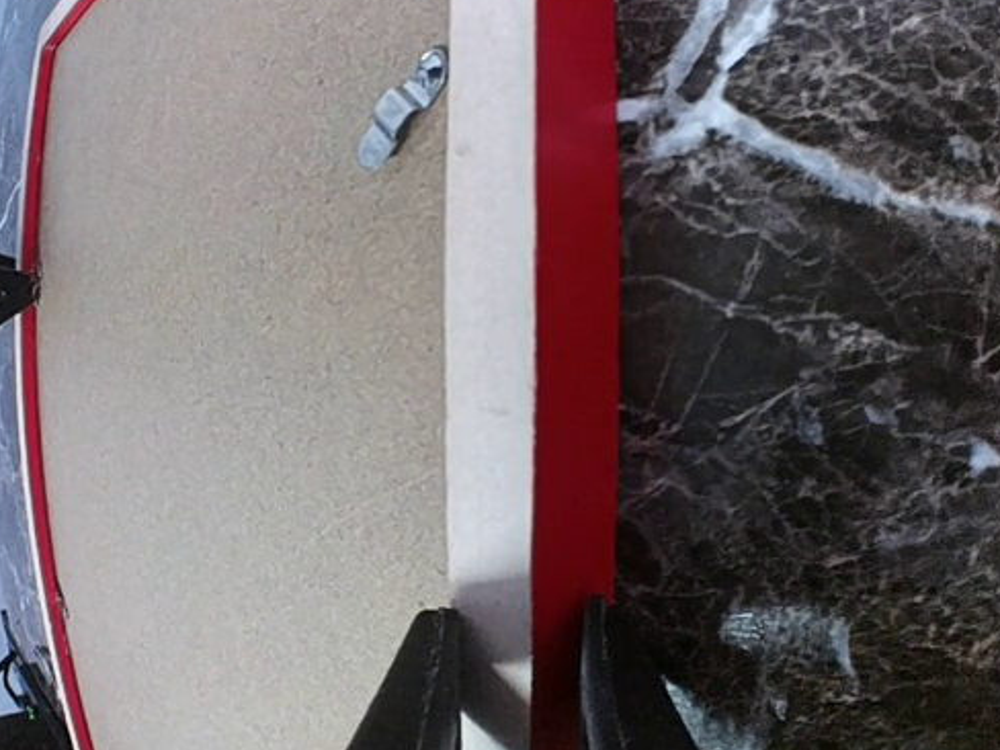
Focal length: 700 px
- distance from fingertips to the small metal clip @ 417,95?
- The fingertips are 90 mm from the small metal clip @ 417,95.
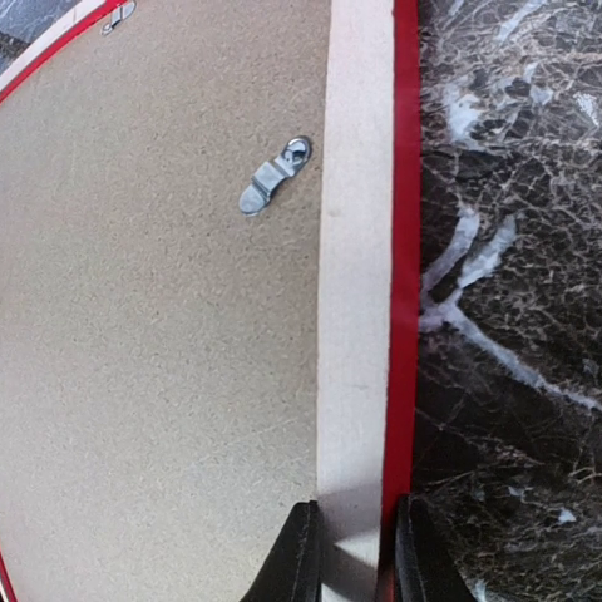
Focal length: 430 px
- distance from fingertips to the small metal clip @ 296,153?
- The fingertips are 92 mm from the small metal clip @ 296,153.
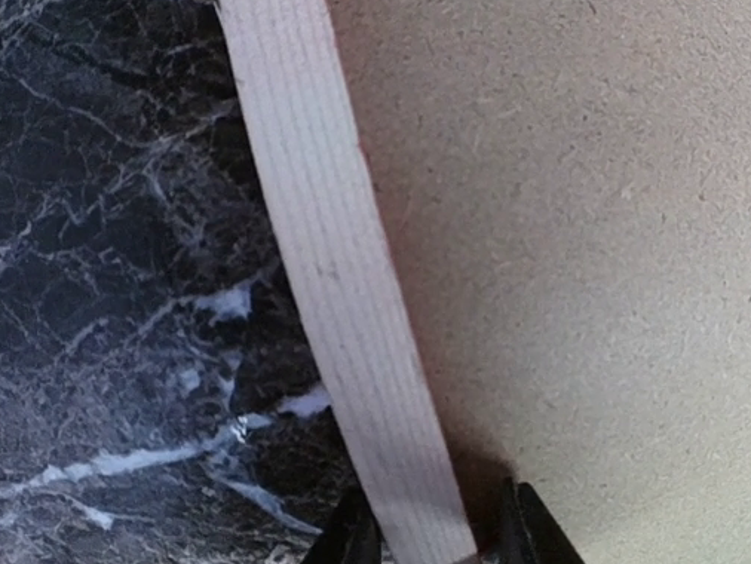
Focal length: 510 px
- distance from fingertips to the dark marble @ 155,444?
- The fingertips are 62 mm from the dark marble @ 155,444.
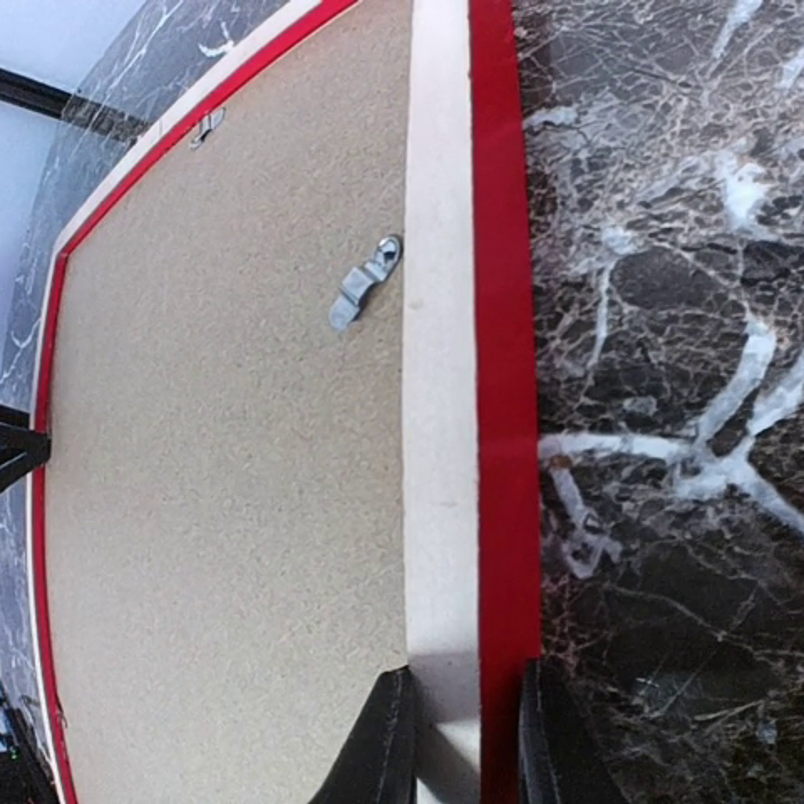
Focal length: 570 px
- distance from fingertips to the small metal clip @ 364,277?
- The fingertips are 89 mm from the small metal clip @ 364,277.
